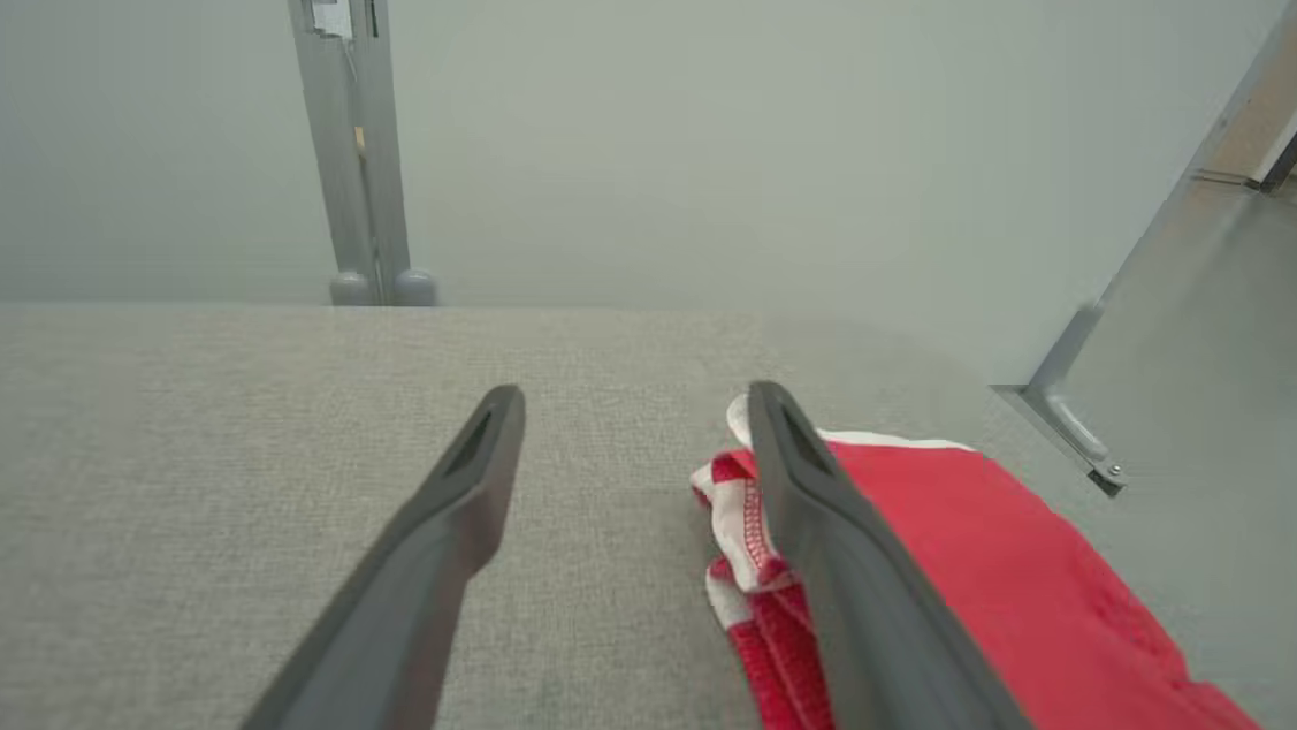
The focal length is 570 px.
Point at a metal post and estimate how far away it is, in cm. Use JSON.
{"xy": [349, 127], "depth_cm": 52.2}
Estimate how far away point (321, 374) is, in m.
0.281
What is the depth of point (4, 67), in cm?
43.5
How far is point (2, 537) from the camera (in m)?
0.181
